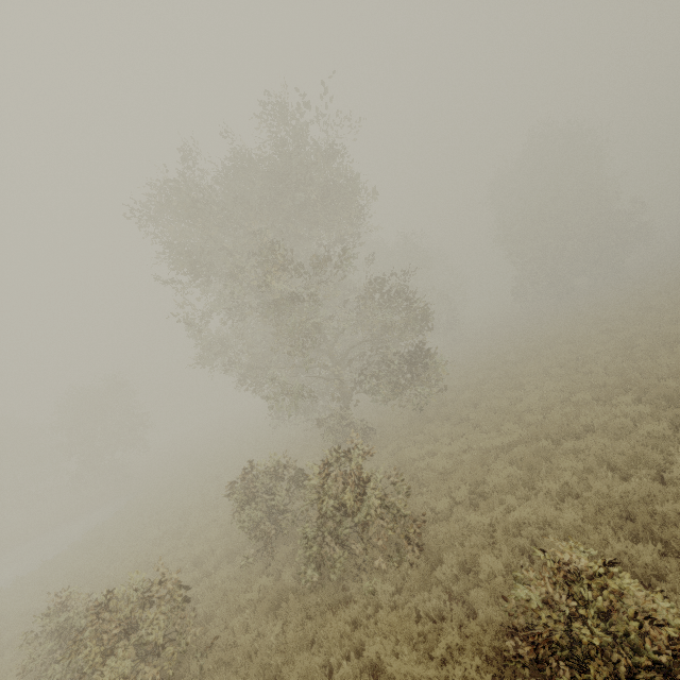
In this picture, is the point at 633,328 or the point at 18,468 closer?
the point at 633,328

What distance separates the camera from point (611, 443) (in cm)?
920

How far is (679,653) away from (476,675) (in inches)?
100

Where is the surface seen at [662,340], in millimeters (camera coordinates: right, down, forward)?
(13715, 23, 14461)

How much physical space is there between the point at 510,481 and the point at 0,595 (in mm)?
24763

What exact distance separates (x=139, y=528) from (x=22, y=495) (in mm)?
30233

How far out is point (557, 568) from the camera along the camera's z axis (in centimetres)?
425

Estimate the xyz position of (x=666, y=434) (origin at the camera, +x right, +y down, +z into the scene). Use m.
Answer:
(8.18, 2.35, 8.51)

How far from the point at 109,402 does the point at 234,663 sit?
34676 mm

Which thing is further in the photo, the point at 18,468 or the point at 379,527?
the point at 18,468

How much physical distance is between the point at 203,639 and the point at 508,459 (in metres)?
9.52

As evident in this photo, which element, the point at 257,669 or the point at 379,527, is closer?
the point at 257,669

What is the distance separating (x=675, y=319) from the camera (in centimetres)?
1652

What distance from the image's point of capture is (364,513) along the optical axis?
300 inches

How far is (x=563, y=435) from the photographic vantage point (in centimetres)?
1042

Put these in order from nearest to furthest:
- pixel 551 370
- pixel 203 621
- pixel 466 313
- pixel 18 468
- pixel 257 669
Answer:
pixel 257 669 < pixel 203 621 < pixel 551 370 < pixel 18 468 < pixel 466 313

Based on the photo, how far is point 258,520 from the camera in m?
10.1

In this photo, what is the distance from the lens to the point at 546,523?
303 inches

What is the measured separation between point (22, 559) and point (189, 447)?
19315mm

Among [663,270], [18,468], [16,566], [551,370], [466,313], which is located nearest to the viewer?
[551,370]

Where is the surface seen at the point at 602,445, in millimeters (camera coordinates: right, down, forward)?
(7003, 2815, 9055)

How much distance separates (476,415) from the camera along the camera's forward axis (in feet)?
46.8
